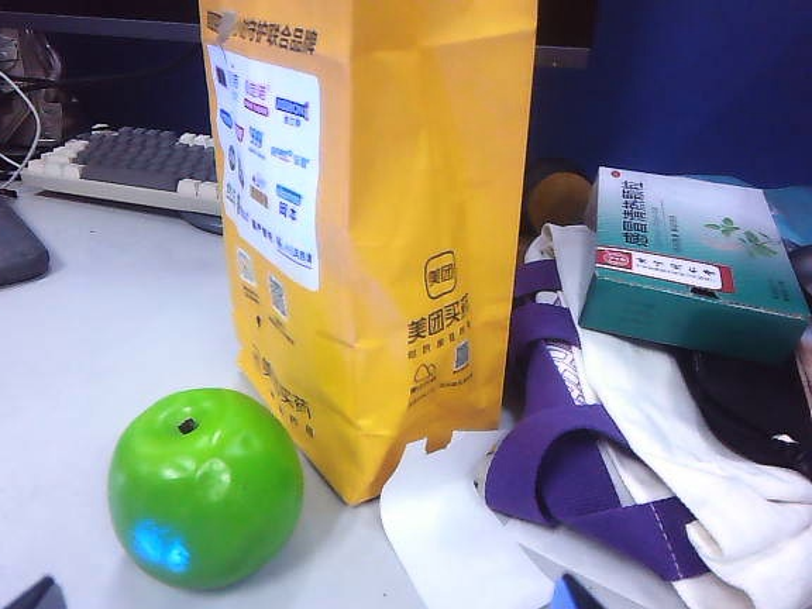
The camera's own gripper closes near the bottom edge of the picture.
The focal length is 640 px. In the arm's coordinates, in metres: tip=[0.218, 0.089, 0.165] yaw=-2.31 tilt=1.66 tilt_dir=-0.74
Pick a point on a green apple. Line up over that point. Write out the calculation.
Green apple: at (206, 482)
Going straight down, the gripper lands: below the picture
Offset right in the picture ≈ -0.054 m
Offset up in the picture ≈ 0.126 m
Picture right, in the arm's axes = (cos(yaw), sin(yaw)) = (cos(-2.31), sin(-2.31)) = (-0.674, -0.739)
Picture up, in the arm's axes = (-sin(yaw), cos(yaw)) = (0.739, -0.674)
Move = offset right × picture right + offset up × picture up = -0.054 × (-0.674, -0.739) + 0.126 × (0.739, -0.674) = (0.130, -0.045) m
Goal = tip + move = (0.218, 0.089) + (0.130, -0.045) = (0.348, 0.044) m
Length of the move = √(0.130² + (-0.045)²) = 0.138 m
Already lined up (within 0.02 m)? 0.138 ≥ 0.02, so no
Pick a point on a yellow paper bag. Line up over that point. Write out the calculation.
Yellow paper bag: at (368, 119)
Going straight down, the gripper lands: below the picture
Offset right in the picture ≈ 0.004 m
Offset up in the picture ≈ 0.173 m
Picture right, in the arm's axes = (cos(yaw), sin(yaw)) = (cos(-2.31), sin(-2.31)) = (-0.674, -0.739)
Picture up, in the arm's axes = (-sin(yaw), cos(yaw)) = (0.739, -0.674)
Move = offset right × picture right + offset up × picture up = 0.004 × (-0.674, -0.739) + 0.173 × (0.739, -0.674) = (0.125, -0.120) m
Goal = tip + move = (0.218, 0.089) + (0.125, -0.120) = (0.343, -0.031) m
Length of the move = √(0.125² + (-0.120)²) = 0.173 m
Already lined up (within 0.02 m)? 0.173 ≥ 0.02, so no
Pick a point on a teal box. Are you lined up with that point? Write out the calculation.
Teal box: at (694, 271)
Going straight down, the gripper lands: below the picture
Offset right in the picture ≈ 0.180 m
Offset up in the picture ≈ 0.257 m
Picture right, in the arm's axes = (cos(yaw), sin(yaw)) = (cos(-2.31), sin(-2.31)) = (-0.674, -0.739)
Picture up, in the arm's axes = (-sin(yaw), cos(yaw)) = (0.739, -0.674)
Move = offset right × picture right + offset up × picture up = 0.180 × (-0.674, -0.739) + 0.257 × (0.739, -0.674) = (0.069, -0.306) m
Goal = tip + move = (0.218, 0.089) + (0.069, -0.306) = (0.287, -0.217) m
Length of the move = √(0.069² + (-0.306)²) = 0.314 m
Lined up (within 0.02 m)? 0.314 ≥ 0.02, so no
